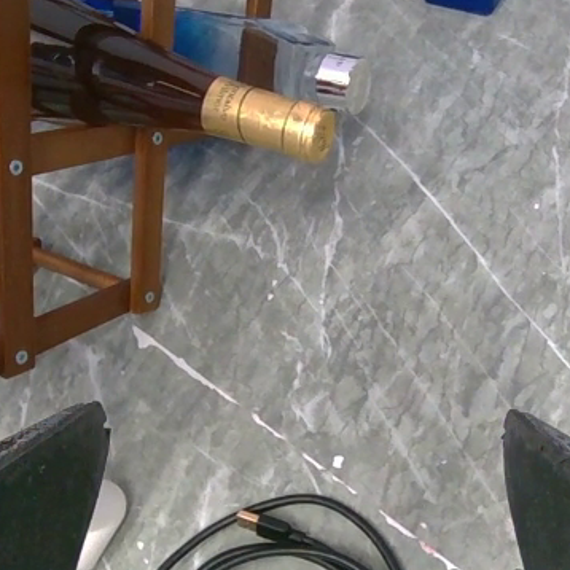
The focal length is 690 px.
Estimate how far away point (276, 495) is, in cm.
39.9
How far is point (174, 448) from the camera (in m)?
0.427
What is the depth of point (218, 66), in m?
0.431
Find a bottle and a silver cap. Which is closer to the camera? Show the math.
Bottle: at (110, 80), depth ≈ 36.0 cm
Silver cap: at (344, 69), depth ≈ 40.7 cm
Depths: 36.0 < 40.7
Closer to the camera: bottle
